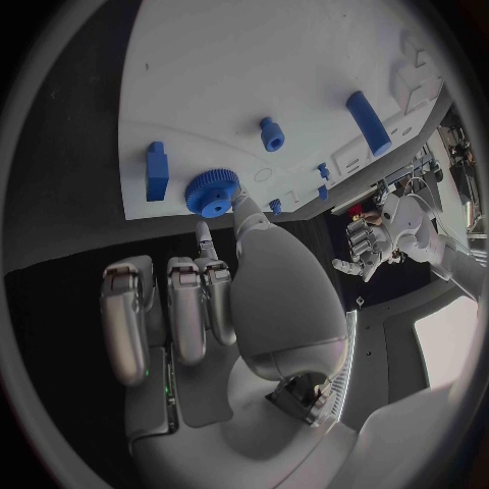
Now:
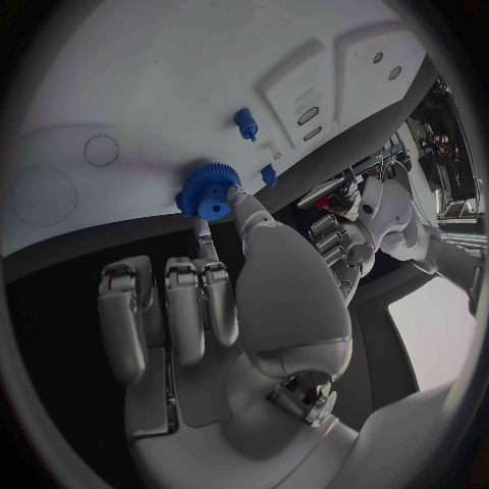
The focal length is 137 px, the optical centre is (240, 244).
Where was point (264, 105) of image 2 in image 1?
[332, 161]
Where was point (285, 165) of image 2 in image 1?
[333, 185]
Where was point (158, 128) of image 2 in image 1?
[290, 170]
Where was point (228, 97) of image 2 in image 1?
[320, 159]
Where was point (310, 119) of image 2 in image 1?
[352, 164]
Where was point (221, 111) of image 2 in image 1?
[314, 164]
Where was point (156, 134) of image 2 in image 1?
[287, 172]
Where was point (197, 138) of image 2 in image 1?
[299, 174]
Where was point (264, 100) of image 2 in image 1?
[333, 159]
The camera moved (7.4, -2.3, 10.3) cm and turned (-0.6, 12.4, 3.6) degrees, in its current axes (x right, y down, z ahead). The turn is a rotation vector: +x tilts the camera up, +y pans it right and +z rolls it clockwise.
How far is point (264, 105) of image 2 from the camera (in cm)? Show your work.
In image 1: (332, 161)
Lens distortion: too large to triangulate
Estimated depth ≈ 8.4 cm
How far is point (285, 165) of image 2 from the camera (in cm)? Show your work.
In image 1: (333, 185)
Lens distortion: too large to triangulate
Estimated depth ≈ 20.7 cm
